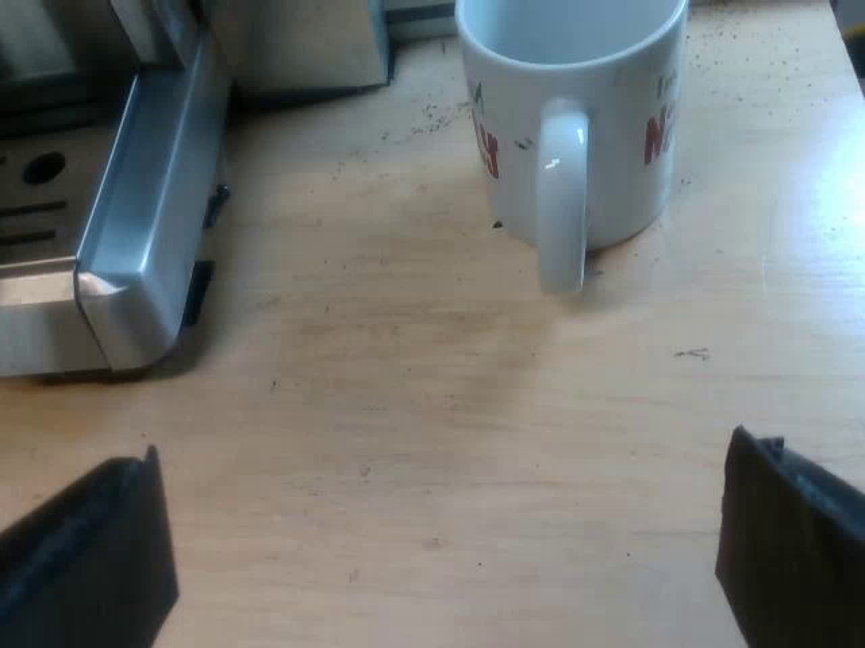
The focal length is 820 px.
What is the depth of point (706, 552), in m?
0.27
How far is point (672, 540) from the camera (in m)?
0.27
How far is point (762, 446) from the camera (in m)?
0.10
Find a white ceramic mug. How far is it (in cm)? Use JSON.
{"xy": [572, 80], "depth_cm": 27.2}
